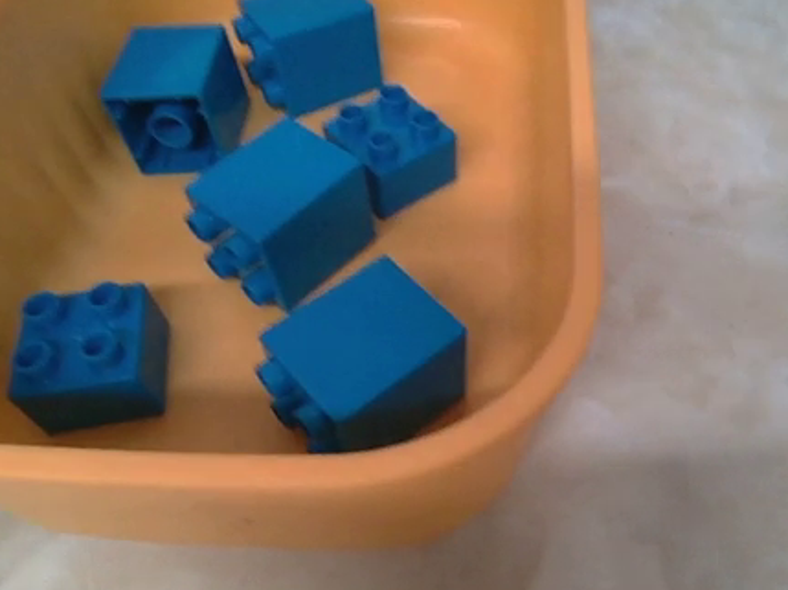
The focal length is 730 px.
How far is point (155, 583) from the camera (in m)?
0.171
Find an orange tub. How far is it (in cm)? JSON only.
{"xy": [24, 197], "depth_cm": 20.6}
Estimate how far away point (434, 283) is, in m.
0.219
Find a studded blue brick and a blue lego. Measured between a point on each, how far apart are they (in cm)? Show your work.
Studded blue brick: at (403, 144), depth ≈ 22.8 cm
Blue lego: at (362, 368), depth ≈ 16.5 cm
Difference in the image plane ≈ 7.1 cm
Depth difference = 22.8 - 16.5 = 6.3 cm
Straight-line distance = √(difference in the image plane² + depth difference²) = √(7.1² + 6.3²) = 9.5 cm
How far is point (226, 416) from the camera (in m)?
0.193
